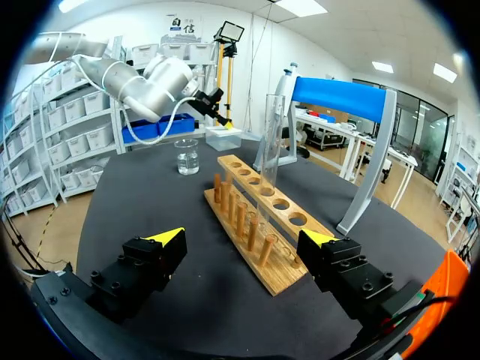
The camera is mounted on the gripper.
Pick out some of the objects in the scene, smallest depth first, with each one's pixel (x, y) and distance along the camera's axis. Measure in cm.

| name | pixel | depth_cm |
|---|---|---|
| glass beaker | [188, 163] | 39.3 |
| white storage bin | [172, 49] | 118.7 |
| white storage bin | [199, 53] | 135.2 |
| white table | [346, 169] | 159.5 |

